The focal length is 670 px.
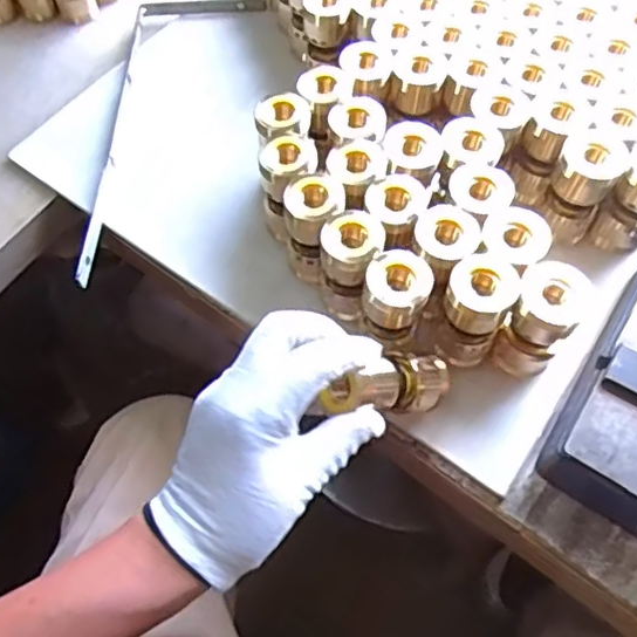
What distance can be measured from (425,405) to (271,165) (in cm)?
20.1

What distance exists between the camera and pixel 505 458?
1.559 ft

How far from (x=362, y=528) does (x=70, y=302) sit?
25.57 inches

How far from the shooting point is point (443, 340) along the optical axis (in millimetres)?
485

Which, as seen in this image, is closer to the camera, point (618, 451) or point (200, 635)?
point (618, 451)

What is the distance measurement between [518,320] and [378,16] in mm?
284

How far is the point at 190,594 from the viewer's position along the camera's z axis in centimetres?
36.5

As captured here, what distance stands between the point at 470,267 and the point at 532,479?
0.489 feet

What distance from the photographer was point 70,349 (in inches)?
50.34

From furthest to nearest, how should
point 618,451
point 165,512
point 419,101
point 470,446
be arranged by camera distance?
point 419,101
point 470,446
point 618,451
point 165,512

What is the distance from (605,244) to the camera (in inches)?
21.35

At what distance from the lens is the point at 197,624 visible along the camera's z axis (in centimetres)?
55.4

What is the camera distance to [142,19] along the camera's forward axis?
671 millimetres

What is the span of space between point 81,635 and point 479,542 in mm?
853

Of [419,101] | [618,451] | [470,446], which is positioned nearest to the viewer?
[618,451]

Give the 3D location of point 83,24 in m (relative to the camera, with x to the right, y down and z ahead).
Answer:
(-0.256, -0.321, 0.690)

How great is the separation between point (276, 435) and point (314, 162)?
0.21 metres

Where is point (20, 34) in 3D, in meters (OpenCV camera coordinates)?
(-0.326, -0.310, 0.688)

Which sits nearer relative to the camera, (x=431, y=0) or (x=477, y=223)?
(x=477, y=223)

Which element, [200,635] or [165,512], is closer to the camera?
[165,512]

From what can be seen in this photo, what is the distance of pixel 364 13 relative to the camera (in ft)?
1.82

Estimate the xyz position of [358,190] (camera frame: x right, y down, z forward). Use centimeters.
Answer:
(2.8, -9.1, 47.3)

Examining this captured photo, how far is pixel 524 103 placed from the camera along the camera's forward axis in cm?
49.4
